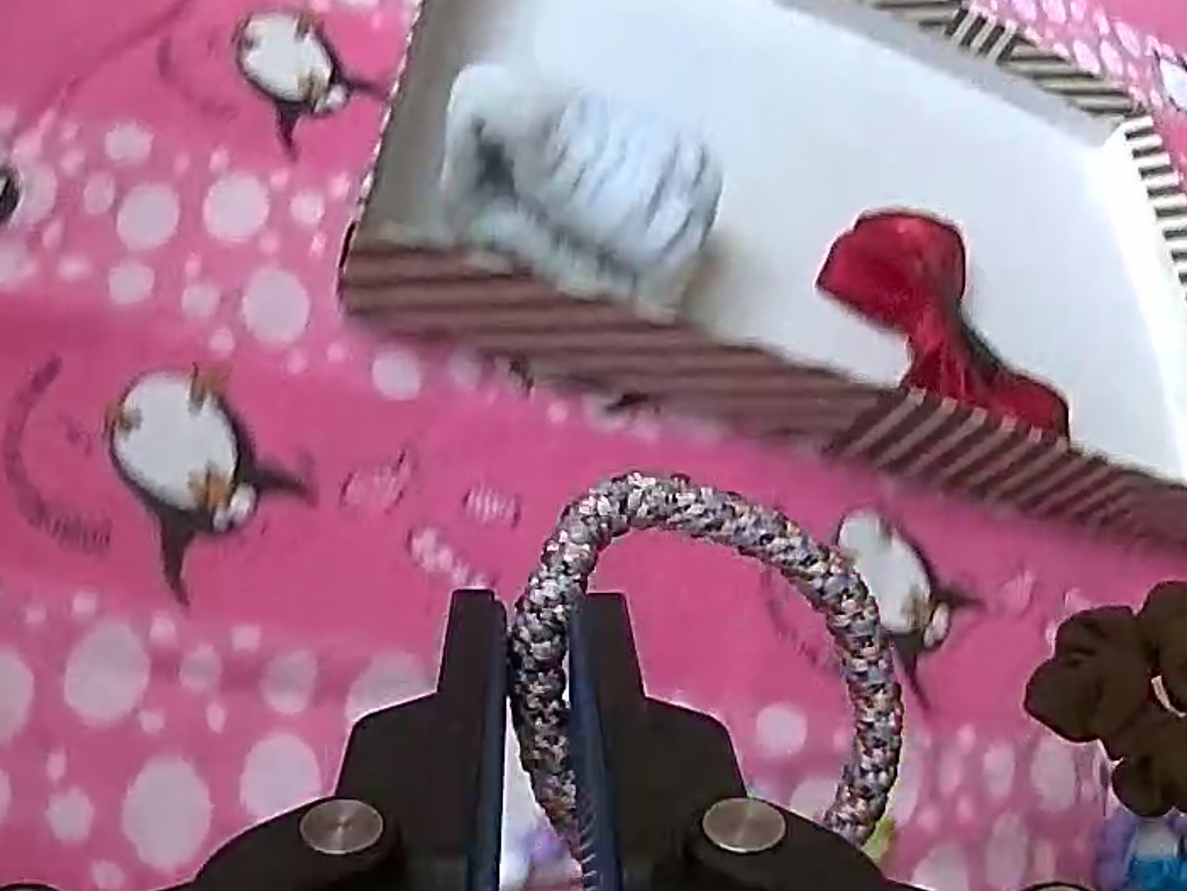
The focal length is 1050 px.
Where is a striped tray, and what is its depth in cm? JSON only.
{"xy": [405, 285], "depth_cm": 25.9}
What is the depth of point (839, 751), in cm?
24.5
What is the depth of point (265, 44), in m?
0.31
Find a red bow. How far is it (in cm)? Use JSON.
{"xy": [894, 270], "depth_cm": 32.7}
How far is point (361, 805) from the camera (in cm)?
8.2
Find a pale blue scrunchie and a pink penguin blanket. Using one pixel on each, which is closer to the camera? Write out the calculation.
Pale blue scrunchie: pixel (593, 192), depth ≈ 27.6 cm
Pink penguin blanket: pixel (38, 529), depth ≈ 21.5 cm
Comparison: 21.5 < 27.6
Answer: pink penguin blanket
